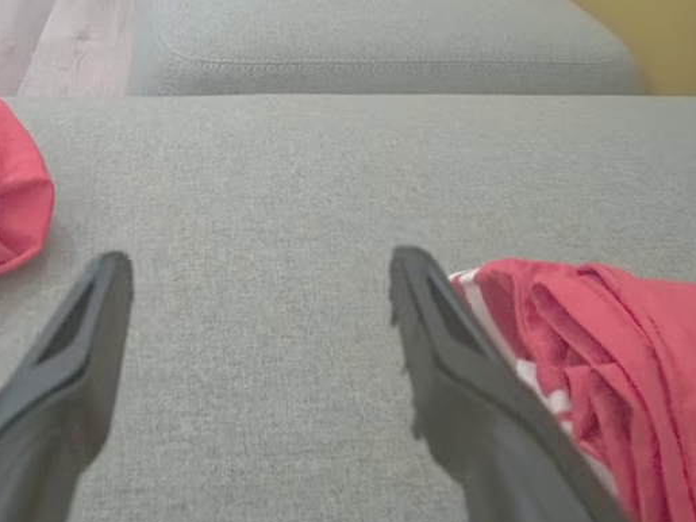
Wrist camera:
Question: what is distance of pixel column 297, row 171 to the camera
(Unit: centimetres)
Answer: 39.5 cm.

Question: distance camera pixel column 526, row 145
(Unit: centimetres)
Answer: 44.8 cm.

Question: Can you tell if pixel column 202, row 300 is closer to the camera than pixel column 525, row 119?
Answer: Yes.

